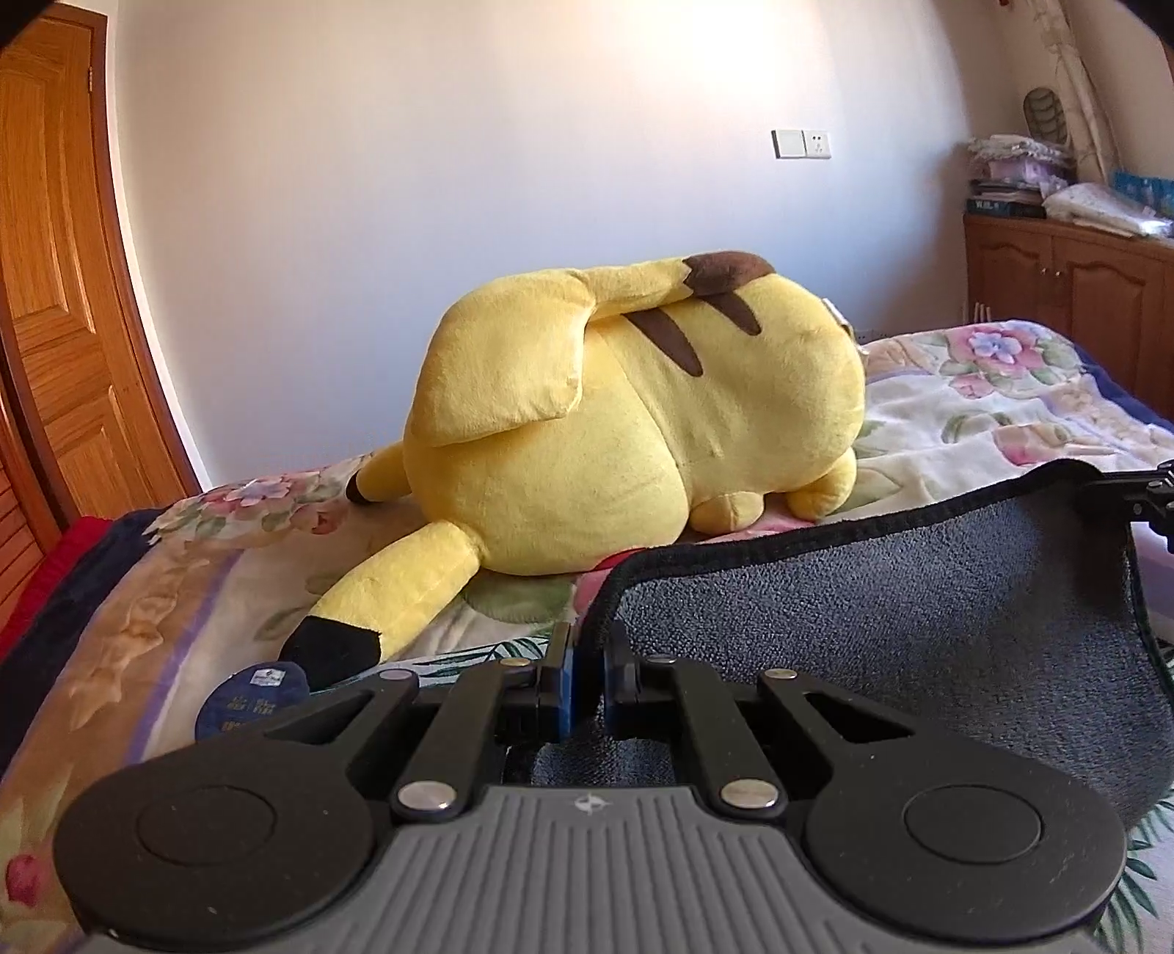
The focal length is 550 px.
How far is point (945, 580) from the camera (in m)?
0.172
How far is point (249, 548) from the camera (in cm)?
50.4
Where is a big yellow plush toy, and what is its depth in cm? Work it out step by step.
Location: (593, 412)
Edges: (494, 281), (591, 567)
Size in pixels = √((591 − 494)² + (567 − 281)²) = 302 px
Physical size ≈ 22.5 cm
Distance = focal length × physical size ÷ size in pixels = 550 × 22.5 ÷ 302 = 41.0 cm
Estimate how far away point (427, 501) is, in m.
0.391
